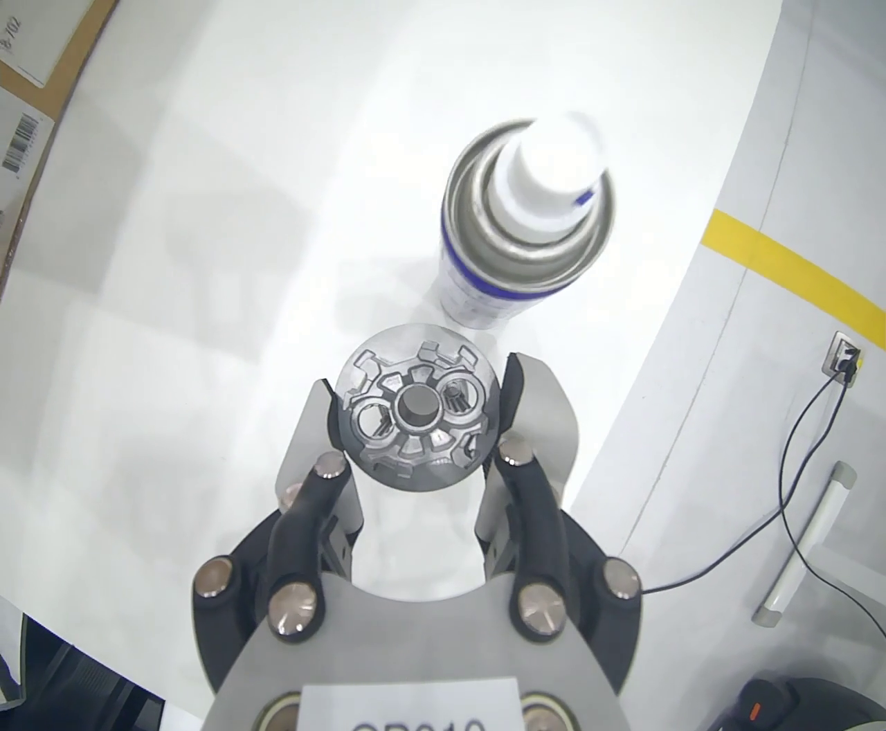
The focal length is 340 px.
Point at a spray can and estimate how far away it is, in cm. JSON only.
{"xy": [527, 214], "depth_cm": 6.8}
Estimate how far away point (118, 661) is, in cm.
19.9
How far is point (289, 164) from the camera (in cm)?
17.5
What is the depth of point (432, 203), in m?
0.174
